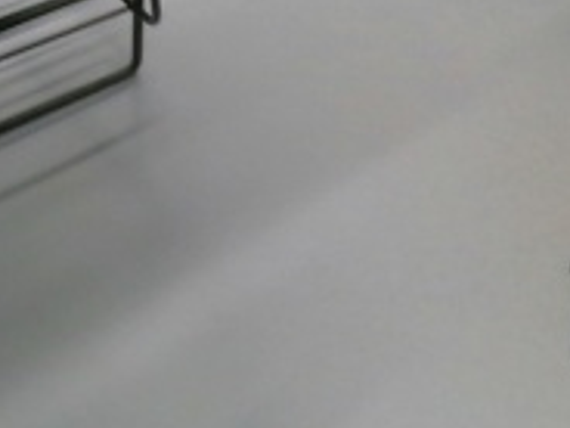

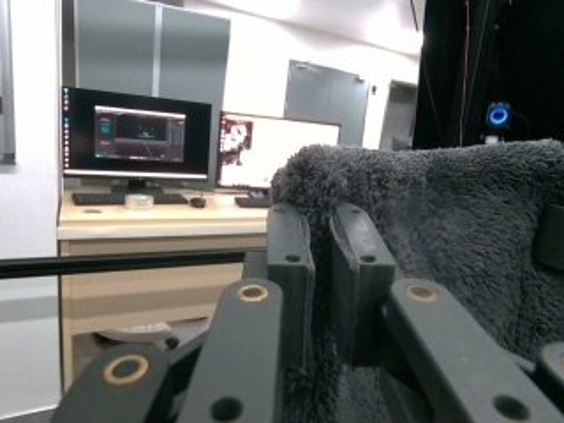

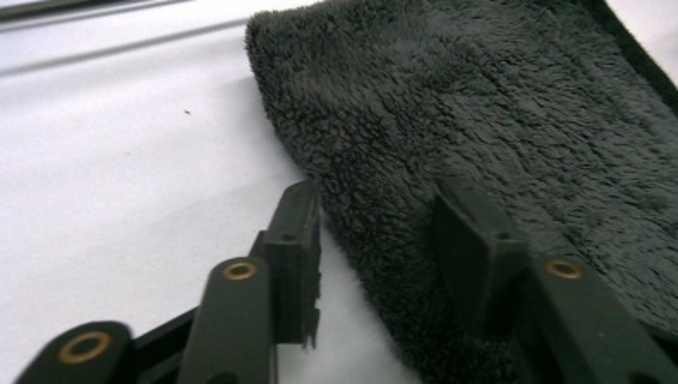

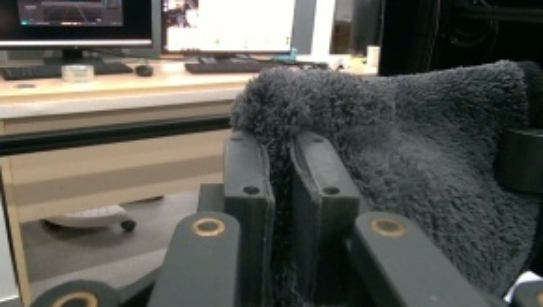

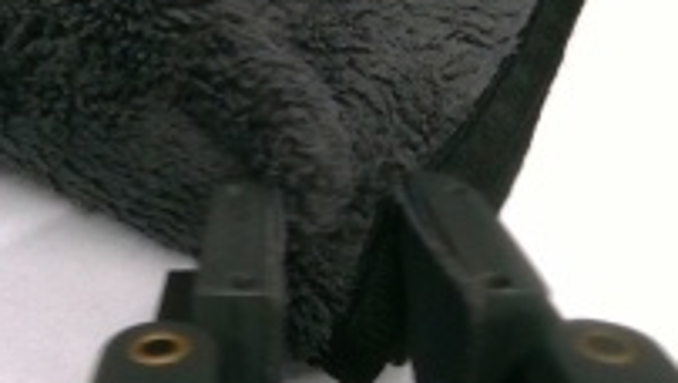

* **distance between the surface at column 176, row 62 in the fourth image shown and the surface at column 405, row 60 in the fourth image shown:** 35.9 inches
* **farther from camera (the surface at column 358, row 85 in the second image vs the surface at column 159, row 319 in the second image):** the surface at column 358, row 85 in the second image
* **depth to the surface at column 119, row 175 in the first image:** 8.9 inches
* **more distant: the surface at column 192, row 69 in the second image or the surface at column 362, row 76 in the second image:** the surface at column 362, row 76 in the second image
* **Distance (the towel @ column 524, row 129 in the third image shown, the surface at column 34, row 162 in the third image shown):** 5.7 inches
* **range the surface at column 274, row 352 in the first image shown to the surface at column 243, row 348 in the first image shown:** 0.3 inches
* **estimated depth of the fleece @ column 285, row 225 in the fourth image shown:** 3.9 inches
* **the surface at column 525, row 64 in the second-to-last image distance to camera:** 6.5 inches
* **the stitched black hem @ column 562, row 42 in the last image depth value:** 4.5 inches
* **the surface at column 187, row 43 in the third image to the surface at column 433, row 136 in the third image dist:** 3.9 inches
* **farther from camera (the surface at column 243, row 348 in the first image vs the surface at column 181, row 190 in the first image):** the surface at column 181, row 190 in the first image
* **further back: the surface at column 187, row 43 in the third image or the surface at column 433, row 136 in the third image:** the surface at column 187, row 43 in the third image
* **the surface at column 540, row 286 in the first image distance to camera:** 8.7 inches
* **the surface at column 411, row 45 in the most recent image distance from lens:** 4.0 inches
